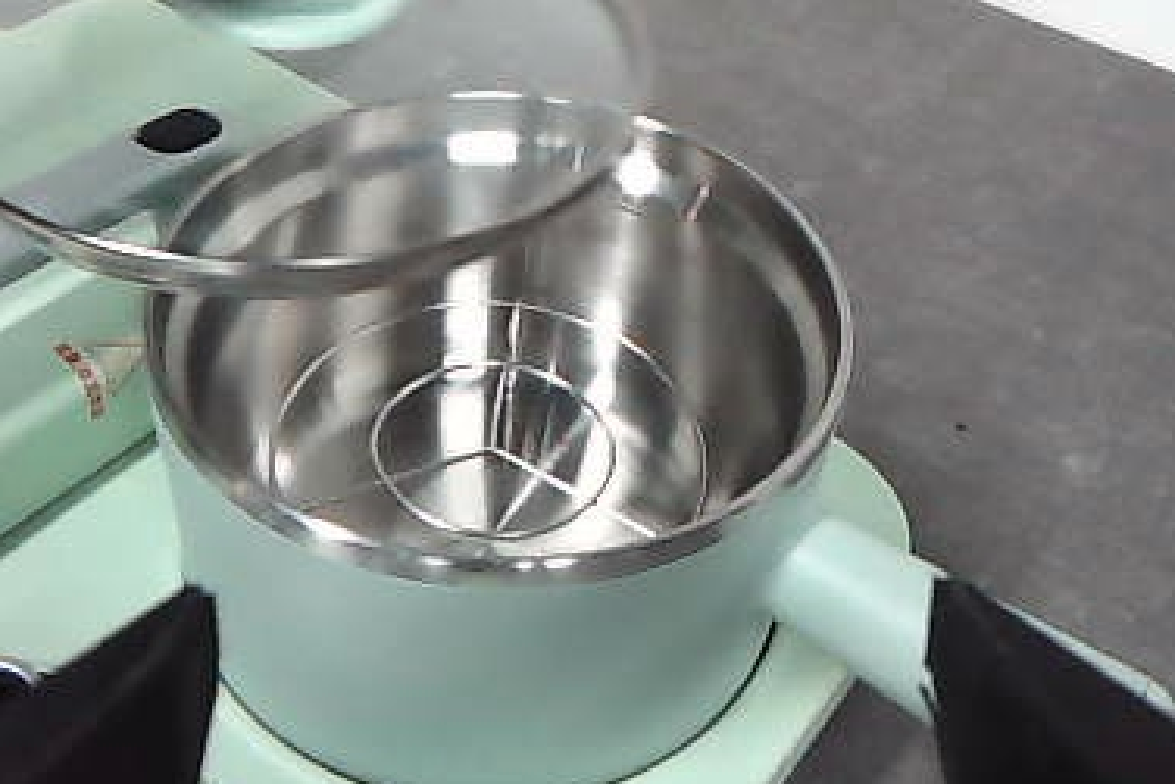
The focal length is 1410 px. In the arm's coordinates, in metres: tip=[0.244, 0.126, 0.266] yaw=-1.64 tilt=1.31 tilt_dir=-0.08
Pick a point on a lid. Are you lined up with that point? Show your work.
Lid: pixel (51, 95)
Going straight down, the gripper lands: below the picture
Offset right in the picture ≈ -0.160 m
Offset up in the picture ≈ 0.316 m
Picture right, in the arm's axes = (cos(yaw), sin(yaw)) = (cos(-1.64), sin(-1.64)) = (-0.069, -0.998)
Picture up, in the arm's axes = (-sin(yaw), cos(yaw)) = (0.998, -0.069)
Move = offset right * picture right + offset up * picture up = -0.160 * (-0.069, -0.998) + 0.316 * (0.998, -0.069) = (0.326, 0.138) m
Target = tip + move = (0.244, 0.126) + (0.326, 0.138) = (0.570, 0.264) m
Length of the move = sqrt(0.326^2 + 0.138^2) = 0.354 m
Lined up (within 0.02 m)? 0.354 >= 0.02, so no
